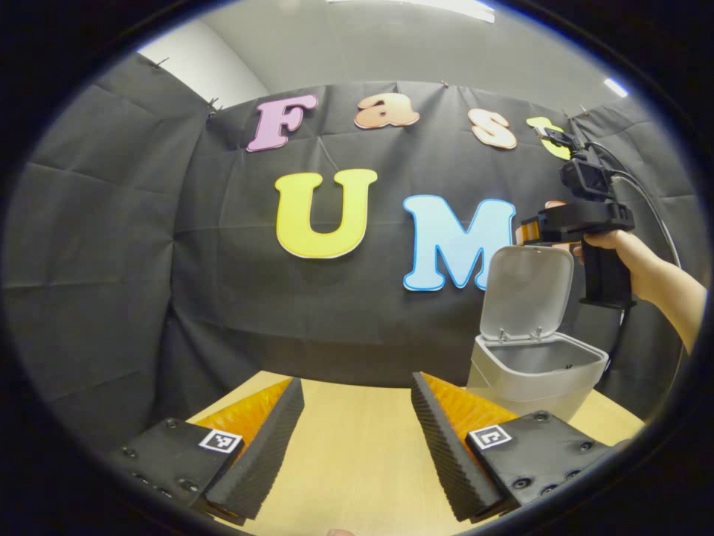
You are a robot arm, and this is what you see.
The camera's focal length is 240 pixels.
The camera depth at the point at (509, 180) is 514mm.
The camera depth at the point at (309, 171) is 581mm.
The camera depth at the point at (236, 150) is 608mm.
The camera depth at the point at (453, 136) is 527mm.
The camera depth at the point at (375, 243) is 560mm.
The camera depth at the point at (286, 173) is 590mm.
distance from the point at (286, 173) to the point at (236, 150) is roughly 235mm
From the lens, the point at (399, 107) is about 551mm away.
